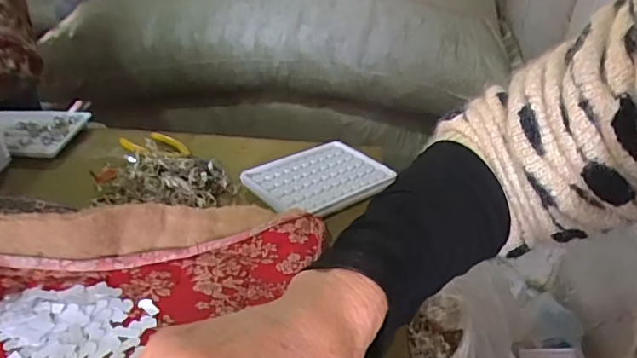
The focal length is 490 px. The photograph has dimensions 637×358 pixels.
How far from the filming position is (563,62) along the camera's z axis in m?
0.295

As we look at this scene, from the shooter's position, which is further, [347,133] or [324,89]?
[347,133]

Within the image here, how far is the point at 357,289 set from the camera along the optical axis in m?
0.221

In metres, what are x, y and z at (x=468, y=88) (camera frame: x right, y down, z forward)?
(0.361, -0.218, 1.179)

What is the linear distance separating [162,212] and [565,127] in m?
0.285

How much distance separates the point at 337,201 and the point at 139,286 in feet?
0.619

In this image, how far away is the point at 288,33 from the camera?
105.9cm

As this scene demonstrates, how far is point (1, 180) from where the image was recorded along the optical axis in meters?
0.462

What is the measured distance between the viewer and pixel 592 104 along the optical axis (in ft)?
0.834

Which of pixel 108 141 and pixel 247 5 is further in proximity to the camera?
pixel 247 5

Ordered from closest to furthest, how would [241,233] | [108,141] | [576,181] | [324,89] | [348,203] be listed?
[576,181], [241,233], [348,203], [108,141], [324,89]

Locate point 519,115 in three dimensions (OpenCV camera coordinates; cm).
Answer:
(12.2, -3.8, 29.8)

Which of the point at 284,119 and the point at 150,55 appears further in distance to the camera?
the point at 284,119

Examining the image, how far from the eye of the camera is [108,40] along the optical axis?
3.220 feet

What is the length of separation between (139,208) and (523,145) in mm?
271

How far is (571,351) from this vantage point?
1.212 meters

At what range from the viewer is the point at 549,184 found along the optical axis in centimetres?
28.9

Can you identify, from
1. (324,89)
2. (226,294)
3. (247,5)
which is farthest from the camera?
(324,89)

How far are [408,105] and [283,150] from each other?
0.737 m

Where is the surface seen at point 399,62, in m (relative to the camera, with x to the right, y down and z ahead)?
(0.199, -0.284, 1.201)

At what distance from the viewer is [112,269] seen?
0.357 m

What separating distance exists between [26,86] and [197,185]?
1.466ft

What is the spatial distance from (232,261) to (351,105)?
3.027 ft
